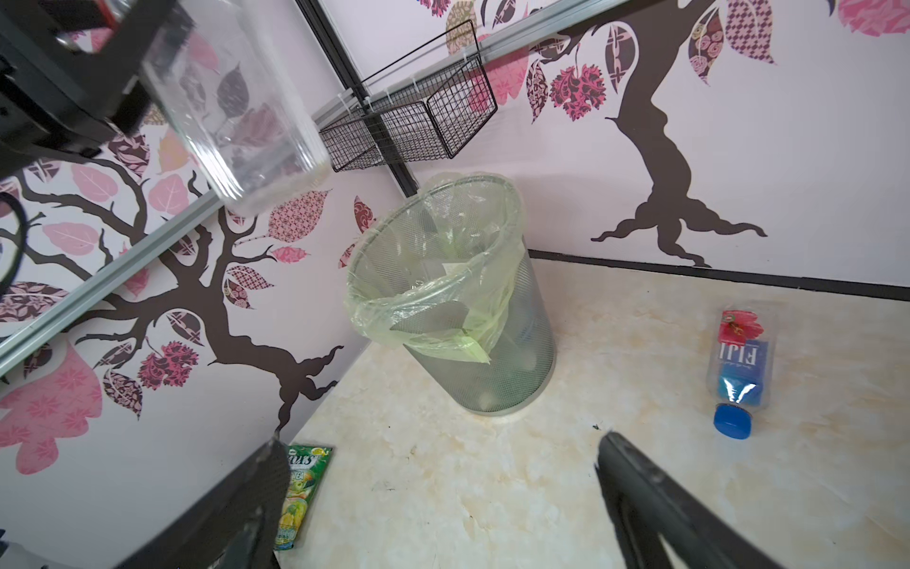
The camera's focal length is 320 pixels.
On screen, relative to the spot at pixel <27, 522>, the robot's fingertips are higher.
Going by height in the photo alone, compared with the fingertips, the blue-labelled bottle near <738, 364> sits higher.
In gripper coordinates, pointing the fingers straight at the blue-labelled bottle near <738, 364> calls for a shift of 0.35 m right and 0.17 m down.
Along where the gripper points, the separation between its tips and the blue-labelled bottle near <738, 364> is 0.22 m.
